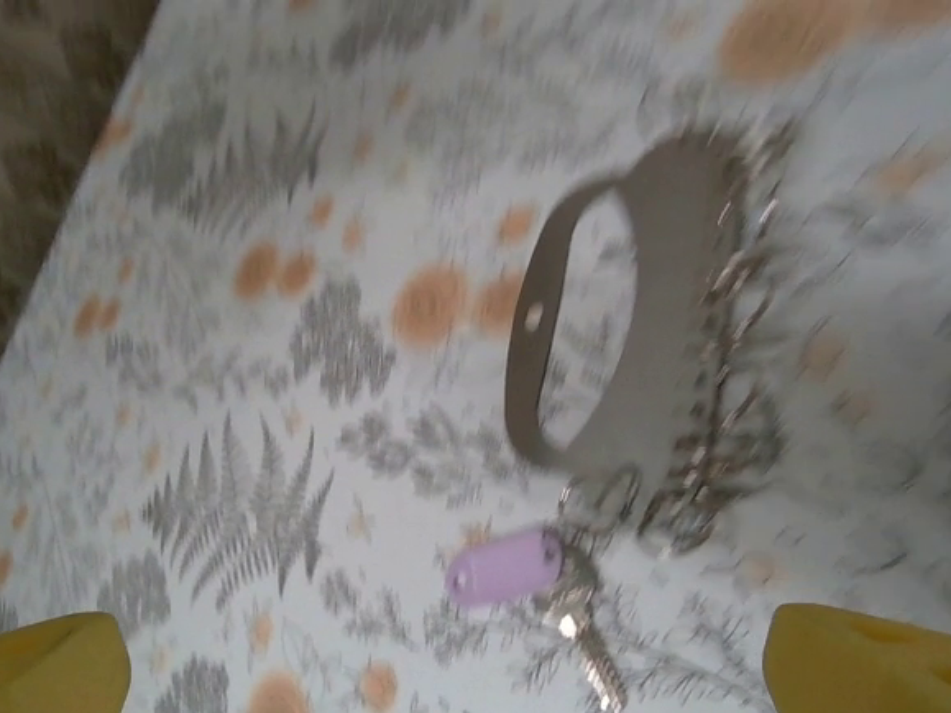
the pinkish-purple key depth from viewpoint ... 23.0 cm.
